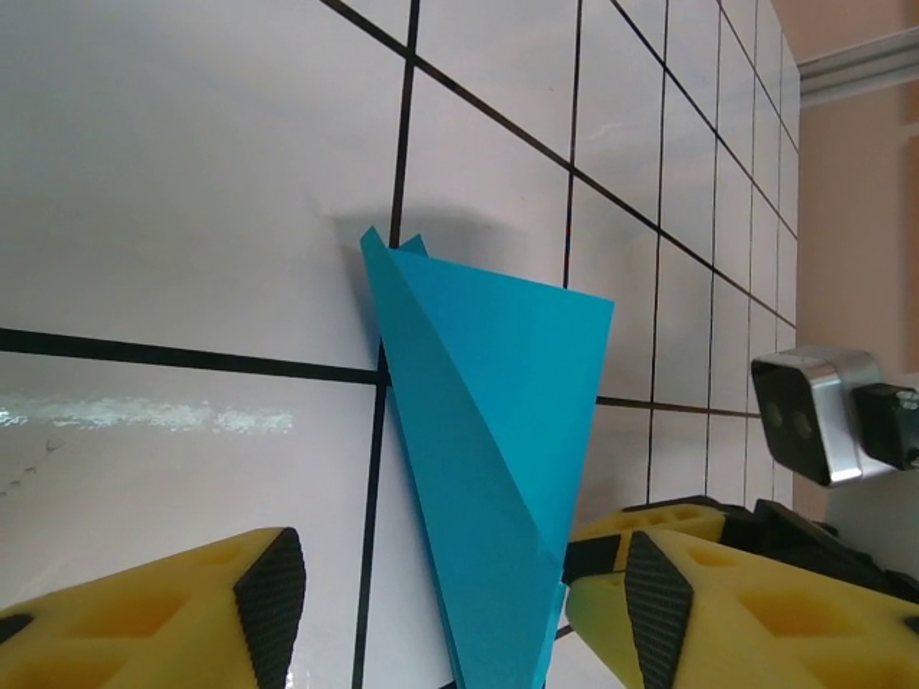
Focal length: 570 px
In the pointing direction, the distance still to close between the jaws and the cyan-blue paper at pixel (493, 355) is 8.0 cm.
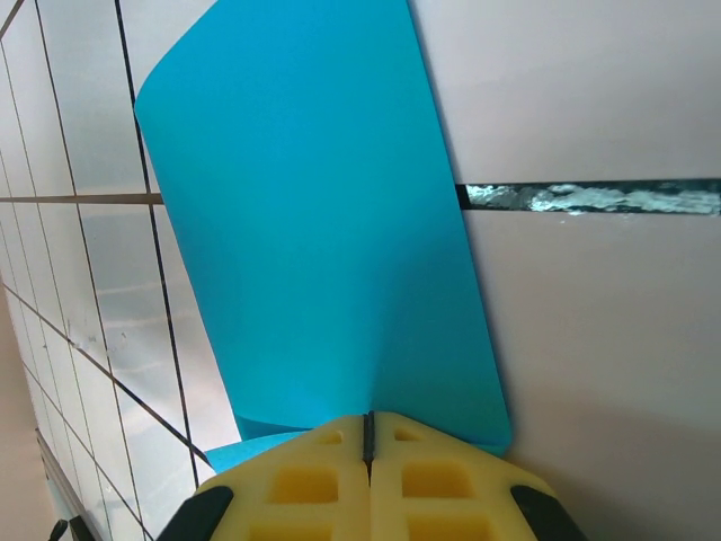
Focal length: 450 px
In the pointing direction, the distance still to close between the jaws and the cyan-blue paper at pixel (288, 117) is 3.0 cm.
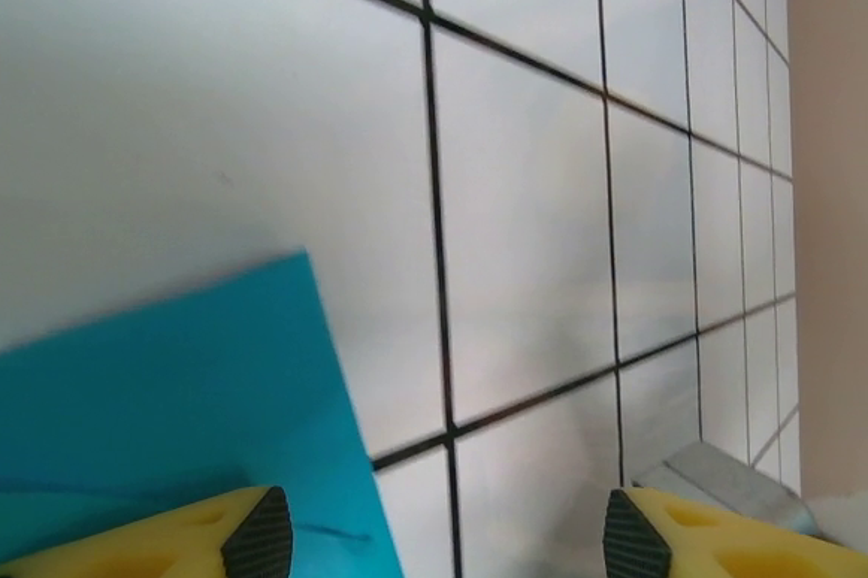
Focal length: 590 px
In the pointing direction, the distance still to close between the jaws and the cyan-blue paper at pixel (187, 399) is 0.6 cm.
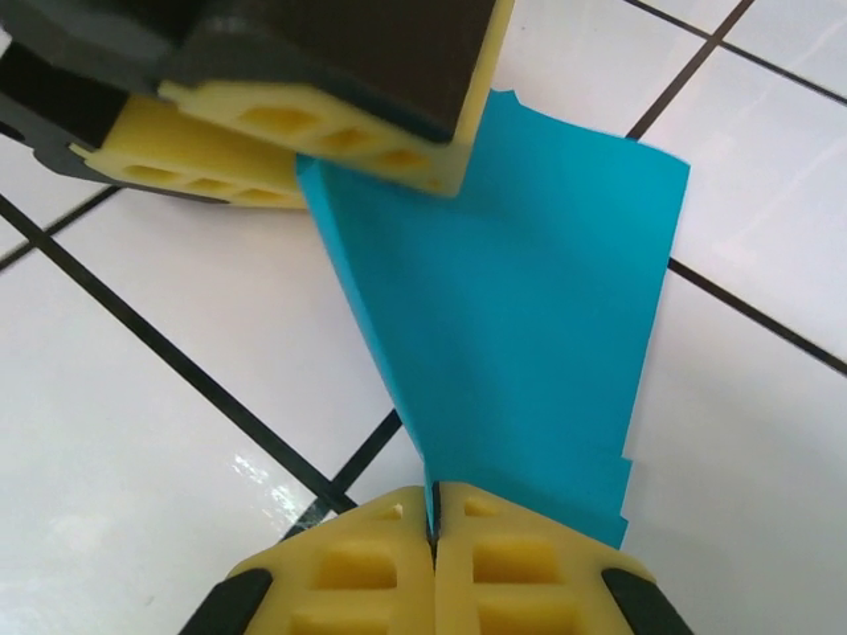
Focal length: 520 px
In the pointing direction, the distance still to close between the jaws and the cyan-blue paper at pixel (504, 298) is 4.8 cm.
